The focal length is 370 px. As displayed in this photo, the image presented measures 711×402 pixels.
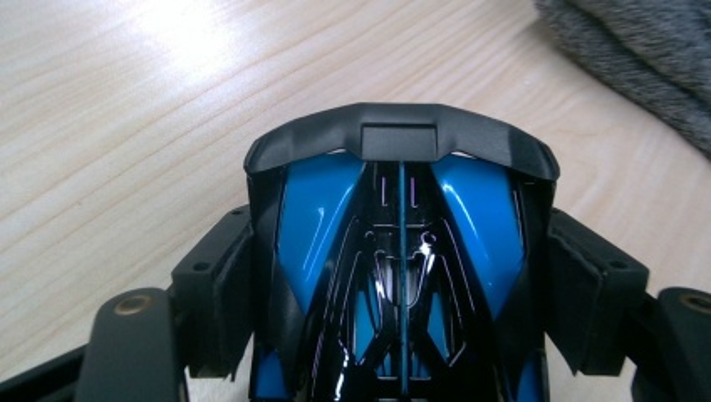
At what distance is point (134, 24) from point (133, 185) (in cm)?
9.0

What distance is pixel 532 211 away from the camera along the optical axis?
7.6 centimetres

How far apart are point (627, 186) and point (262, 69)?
16.2 centimetres

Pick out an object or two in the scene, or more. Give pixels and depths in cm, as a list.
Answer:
- blue-black toy car (394, 252): 7.7 cm

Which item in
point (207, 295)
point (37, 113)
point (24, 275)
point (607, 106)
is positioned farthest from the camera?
point (607, 106)

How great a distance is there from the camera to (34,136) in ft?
0.459

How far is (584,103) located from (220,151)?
16.1cm

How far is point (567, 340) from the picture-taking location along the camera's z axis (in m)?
0.072

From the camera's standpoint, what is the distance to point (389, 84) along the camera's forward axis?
0.163m

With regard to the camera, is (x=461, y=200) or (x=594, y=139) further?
(x=594, y=139)

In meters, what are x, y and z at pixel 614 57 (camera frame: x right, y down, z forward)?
(0.115, -0.064, 0.160)

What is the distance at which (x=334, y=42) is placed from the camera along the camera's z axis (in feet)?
0.568

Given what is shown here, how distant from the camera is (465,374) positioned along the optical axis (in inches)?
2.90

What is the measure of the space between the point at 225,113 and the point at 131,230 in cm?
5.8

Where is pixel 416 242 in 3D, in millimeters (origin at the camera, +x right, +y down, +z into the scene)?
(13, 9, 77)

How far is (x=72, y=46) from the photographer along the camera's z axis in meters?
0.162

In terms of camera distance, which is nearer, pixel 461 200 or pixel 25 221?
pixel 461 200

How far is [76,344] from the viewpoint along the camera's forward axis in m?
0.108
